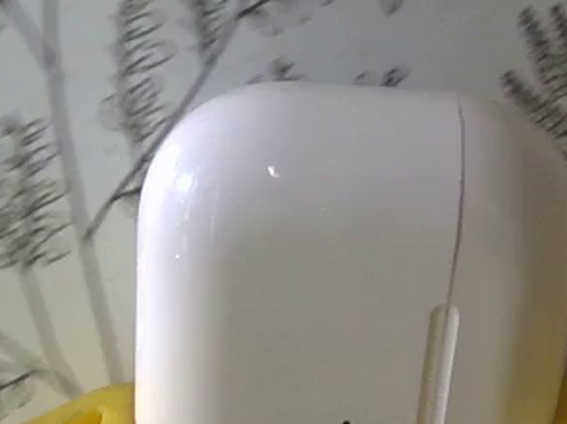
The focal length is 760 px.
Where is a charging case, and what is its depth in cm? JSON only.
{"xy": [363, 253], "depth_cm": 6.6}
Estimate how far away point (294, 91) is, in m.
0.072
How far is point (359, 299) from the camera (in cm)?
6.7
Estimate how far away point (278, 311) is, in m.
0.068
